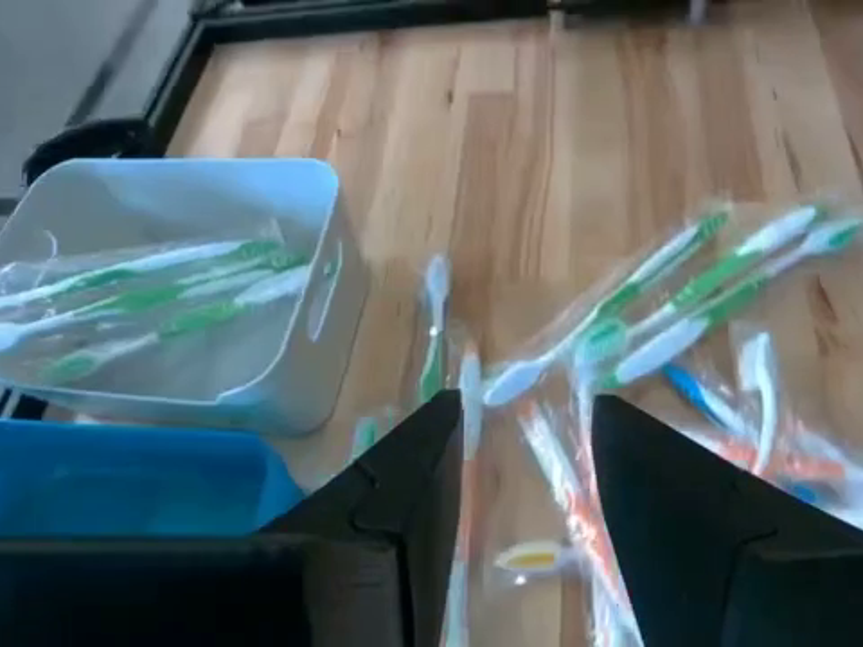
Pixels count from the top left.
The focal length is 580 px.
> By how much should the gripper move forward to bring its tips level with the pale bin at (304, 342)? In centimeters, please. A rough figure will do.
17
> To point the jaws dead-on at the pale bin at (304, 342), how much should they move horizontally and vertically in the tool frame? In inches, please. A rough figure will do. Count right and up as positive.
-4, -2
